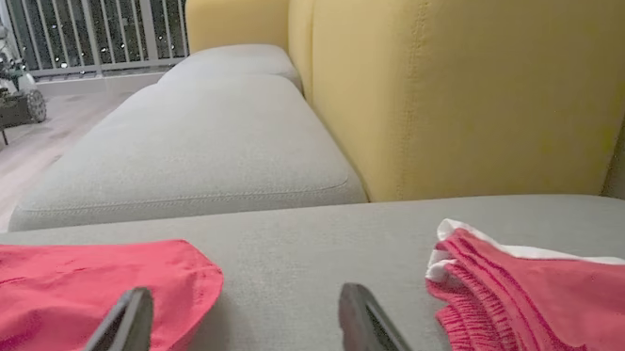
Query: how far away is point [124, 5] from the camera in this shot
Result: Approximately 3.843 m.
Query: how far away is point [104, 81] from the camera in this shot
Result: Approximately 3.835 m.
Query: how far away is point [81, 327] from the camera in this shot
Result: Approximately 0.245 m.
Query: how far away is point [623, 117] from the camera in this shot
Result: Approximately 0.664 m.
